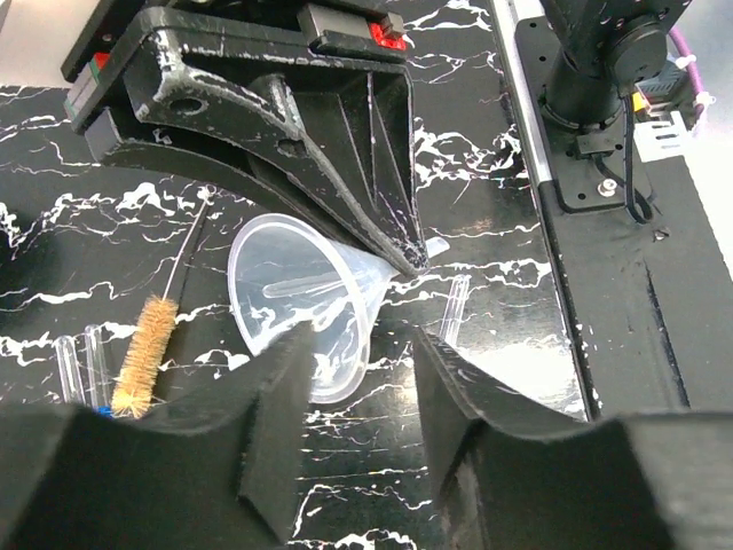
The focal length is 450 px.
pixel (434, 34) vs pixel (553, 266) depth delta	8.1 cm
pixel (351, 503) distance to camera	31.4 cm
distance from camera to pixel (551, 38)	40.5 cm
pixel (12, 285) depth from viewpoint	39.7 cm
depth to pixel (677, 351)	31.8 cm
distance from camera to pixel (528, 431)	6.5 cm
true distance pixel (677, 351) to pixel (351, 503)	25.8 cm
